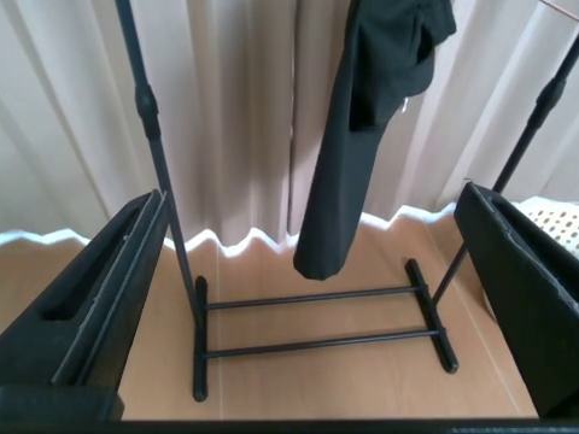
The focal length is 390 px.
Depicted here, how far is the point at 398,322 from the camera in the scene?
1318 mm

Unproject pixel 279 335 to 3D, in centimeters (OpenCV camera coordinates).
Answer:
(-3.5, 38.6, 127.2)

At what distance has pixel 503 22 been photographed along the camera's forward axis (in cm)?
107.5

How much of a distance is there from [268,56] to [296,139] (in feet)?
0.875

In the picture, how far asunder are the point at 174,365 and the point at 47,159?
2.459ft

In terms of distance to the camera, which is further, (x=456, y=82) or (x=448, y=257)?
(x=448, y=257)

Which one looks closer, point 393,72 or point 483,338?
point 393,72

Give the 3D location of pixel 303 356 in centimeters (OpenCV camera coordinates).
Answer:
(4.2, 43.6, 122.7)

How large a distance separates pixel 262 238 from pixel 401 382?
2.343ft

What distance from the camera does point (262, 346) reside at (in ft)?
4.036

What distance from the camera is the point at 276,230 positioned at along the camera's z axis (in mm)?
1470

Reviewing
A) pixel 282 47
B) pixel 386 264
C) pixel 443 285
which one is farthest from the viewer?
pixel 386 264

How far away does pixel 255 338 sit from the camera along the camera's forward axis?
1263 mm

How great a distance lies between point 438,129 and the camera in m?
1.363

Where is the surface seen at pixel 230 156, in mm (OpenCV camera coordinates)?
(-186, -193, 1241)

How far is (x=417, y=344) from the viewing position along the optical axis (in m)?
1.267

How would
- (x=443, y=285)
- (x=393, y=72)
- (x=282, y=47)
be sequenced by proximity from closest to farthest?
(x=393, y=72), (x=282, y=47), (x=443, y=285)

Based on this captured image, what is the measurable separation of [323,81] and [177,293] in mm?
857

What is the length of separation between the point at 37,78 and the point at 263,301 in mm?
925

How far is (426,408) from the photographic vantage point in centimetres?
113.2

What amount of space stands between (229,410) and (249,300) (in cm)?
35.6

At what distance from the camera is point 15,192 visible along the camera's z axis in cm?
128.2

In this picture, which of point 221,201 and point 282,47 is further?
point 221,201
